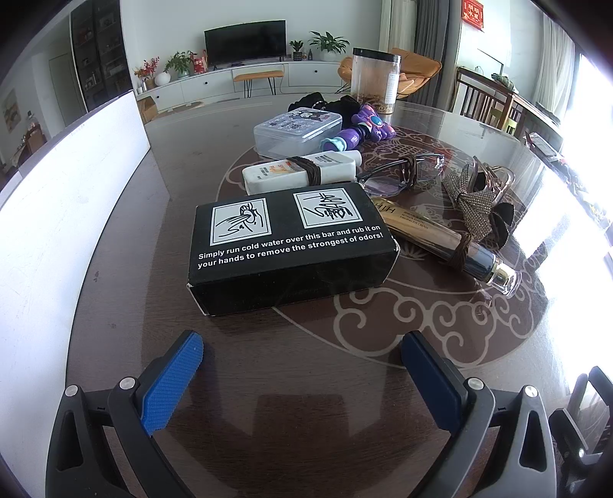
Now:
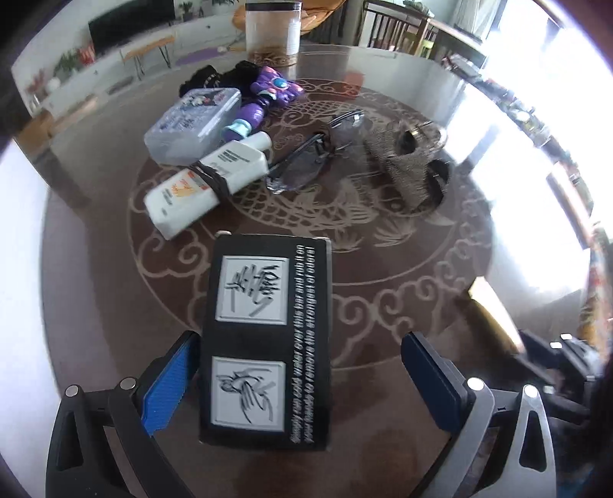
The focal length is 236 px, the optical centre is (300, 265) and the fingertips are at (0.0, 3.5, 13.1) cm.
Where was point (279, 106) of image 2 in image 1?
[373, 140]
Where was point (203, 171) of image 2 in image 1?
[301, 161]
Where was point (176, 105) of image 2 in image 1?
[285, 114]
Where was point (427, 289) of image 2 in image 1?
[483, 315]
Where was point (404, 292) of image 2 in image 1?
[459, 308]
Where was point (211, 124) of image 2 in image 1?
[315, 133]
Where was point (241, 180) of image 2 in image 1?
[332, 174]
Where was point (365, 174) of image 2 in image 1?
[439, 206]
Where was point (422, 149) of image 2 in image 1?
[491, 186]
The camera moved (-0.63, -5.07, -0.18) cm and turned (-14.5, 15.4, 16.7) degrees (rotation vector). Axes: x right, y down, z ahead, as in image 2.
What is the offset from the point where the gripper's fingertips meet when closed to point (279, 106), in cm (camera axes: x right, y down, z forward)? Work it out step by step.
In image 1: (373, 140)
Lens distortion: noticeable, but triangulation still works here
Corrected for the turn = (373, 140) rotated by (14.5, -15.4, -16.7) degrees = (261, 45)
Shift in y = 45 - 106 = -61 px
Pixels from centre = 45 - 265 = -220 px
Depth = (focal length * move down - pixels from centre * move ahead) / shift = (236 * (-5.07) - (-220) * (-0.18)) / (-61) = (-1196.52 - 39.6) / (-61) = -1236.12 / (-61) = 20.3 cm
Right of the camera ≈ -2.1 cm
Down from the camera ≈ -16.4 cm
From the fingertips = (right, down, depth) - fingertips = (-2.1, -16.4, 20.3) - (0.0, 3.5, 13.1) = (-2.1, -19.9, 7.2) cm
Between the fingers? no
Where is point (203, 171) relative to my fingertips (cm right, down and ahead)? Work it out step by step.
In image 1: (301, 161)
Lens distortion: noticeable, but triangulation still works here
Corrected for the turn = (301, 161) rotated by (14.5, -15.4, -16.7) degrees = (183, 86)
Shift in y = 86 - 171 = -85 px
Pixels from centre = 86 - 265 = -179 px
Depth = (focal length * move down - pixels from centre * move ahead) / shift = (236 * (-5.07) - (-179) * (-0.18)) / (-85) = (-1196.52 - 32.22) / (-85) = -1228.74 / (-85) = 14.5 cm
Right of the camera ≈ -6.7 cm
Down from the camera ≈ -6.5 cm
From the fingertips = (right, down, depth) - fingertips = (-6.7, -6.5, 14.5) - (0.0, 3.5, 13.1) = (-6.7, -10.0, 1.4) cm
Between the fingers? no
